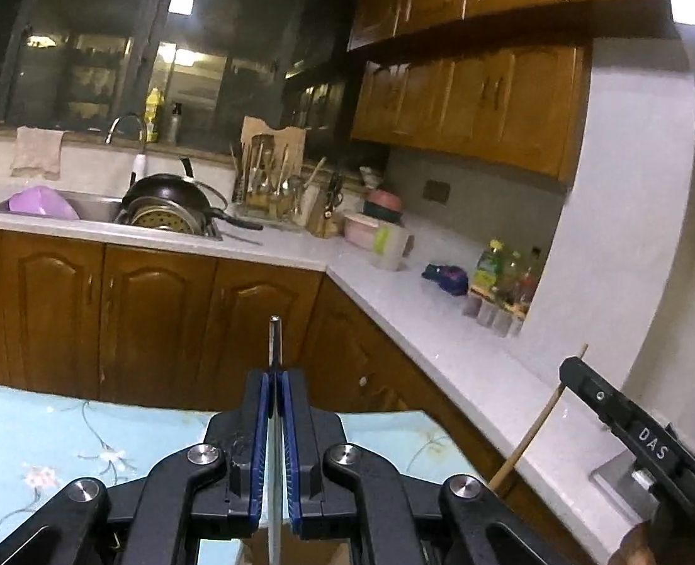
Which has the larger depth value, the surface at (314,27) or the surface at (315,390)?
Answer:
surface at (314,27)
If you measured straight from the surface at (309,504) to the surface at (182,82) with a ruler, what would you get? Use meters.
Answer:
1.83
nearer the camera? the surface at (464,0) or the surface at (182,82)
Answer:
surface at (464,0)
In this picture, how far from the camera is the surface at (504,239)? Use meters.
Answer:
1.31
